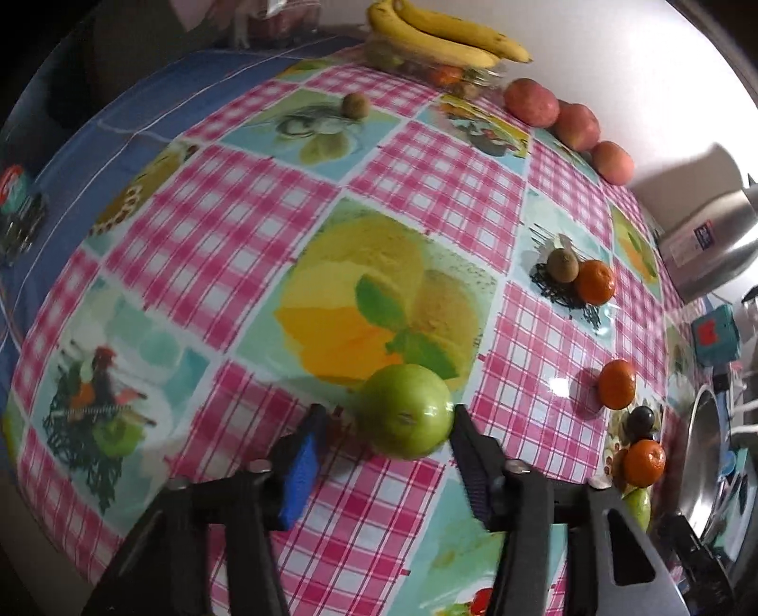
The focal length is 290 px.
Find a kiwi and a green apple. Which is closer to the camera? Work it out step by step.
Kiwi: at (355, 104), depth ~ 18.7 cm
Green apple: at (405, 411), depth ~ 9.5 cm
Depths: 9.5 < 18.7
Closer to the camera: green apple
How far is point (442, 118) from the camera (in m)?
0.227
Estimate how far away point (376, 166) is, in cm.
18.5
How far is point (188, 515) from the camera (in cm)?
5.1
